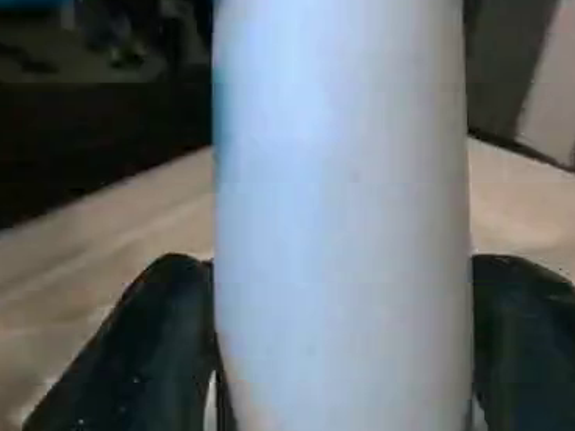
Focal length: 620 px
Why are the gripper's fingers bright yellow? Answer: They aren't yellow; they're dark.
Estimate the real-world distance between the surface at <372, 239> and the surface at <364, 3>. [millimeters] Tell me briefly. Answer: They're about 31 mm apart.
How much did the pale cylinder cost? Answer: The photo can't show that.
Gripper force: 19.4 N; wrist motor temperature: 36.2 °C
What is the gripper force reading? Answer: The gripper force reads 19.4 N.
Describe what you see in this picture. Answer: A large, pale cylindrical object stands up close between two dark gripper fingers, with a light tan surface and a dark, blurry background behind it.
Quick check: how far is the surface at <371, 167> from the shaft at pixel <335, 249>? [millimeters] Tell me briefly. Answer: About 12 mm, straight-line.
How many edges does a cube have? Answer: Twelve edges.
